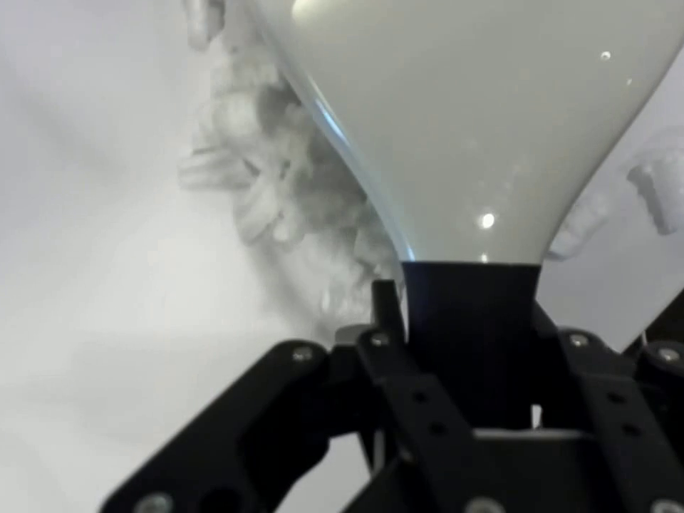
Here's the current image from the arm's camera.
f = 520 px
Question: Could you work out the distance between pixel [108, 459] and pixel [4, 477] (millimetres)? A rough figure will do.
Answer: 54mm

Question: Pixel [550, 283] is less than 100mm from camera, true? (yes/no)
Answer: no

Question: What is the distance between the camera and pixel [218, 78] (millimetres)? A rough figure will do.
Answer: 211mm

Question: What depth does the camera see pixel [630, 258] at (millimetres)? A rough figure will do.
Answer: 225mm

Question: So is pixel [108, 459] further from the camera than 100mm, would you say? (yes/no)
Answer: yes

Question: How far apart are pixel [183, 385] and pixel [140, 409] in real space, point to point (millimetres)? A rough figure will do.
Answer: 25mm

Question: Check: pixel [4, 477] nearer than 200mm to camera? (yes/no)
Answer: no

